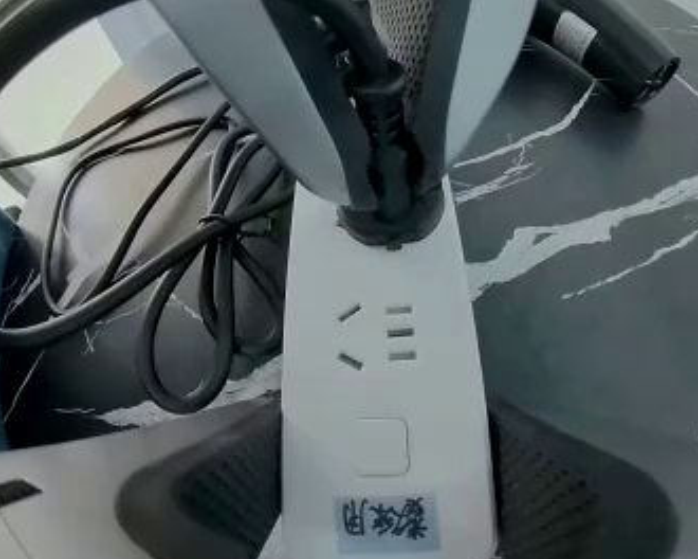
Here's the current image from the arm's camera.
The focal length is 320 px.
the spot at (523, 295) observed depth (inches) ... 4.4
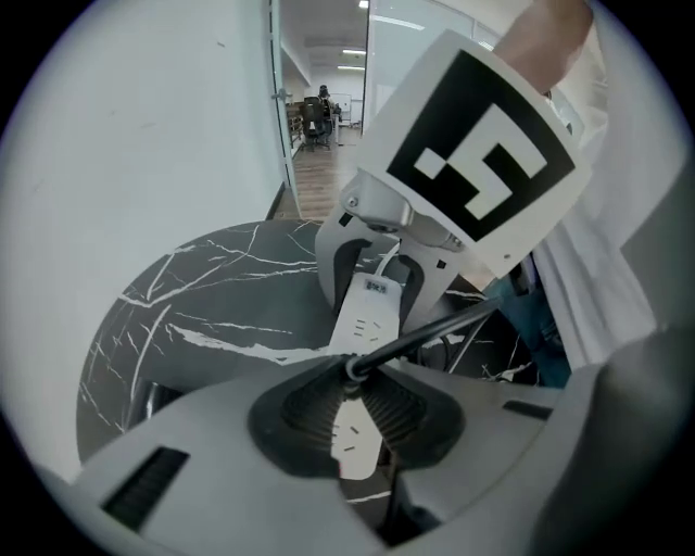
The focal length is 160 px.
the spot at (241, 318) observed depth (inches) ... 6.4
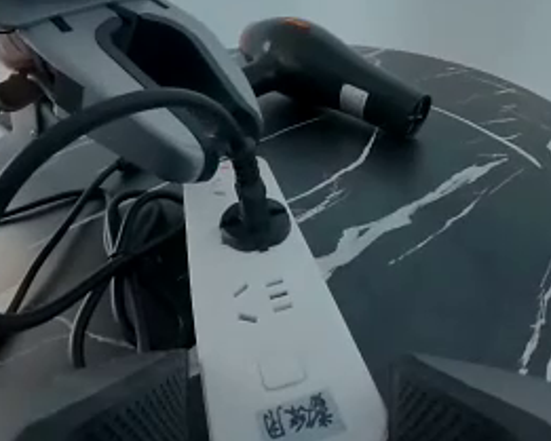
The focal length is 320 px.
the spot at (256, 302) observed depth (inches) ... 4.8
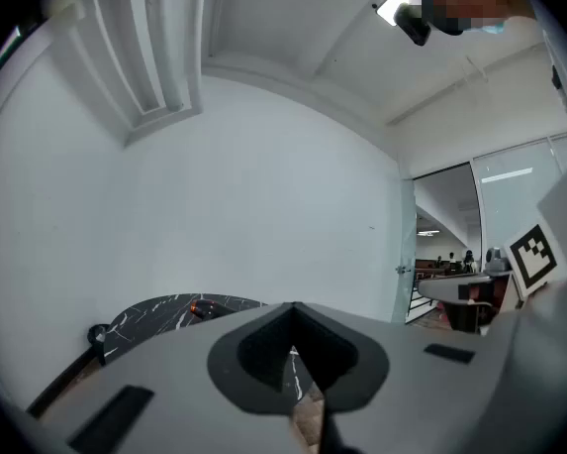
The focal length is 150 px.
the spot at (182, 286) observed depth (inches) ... 31.1
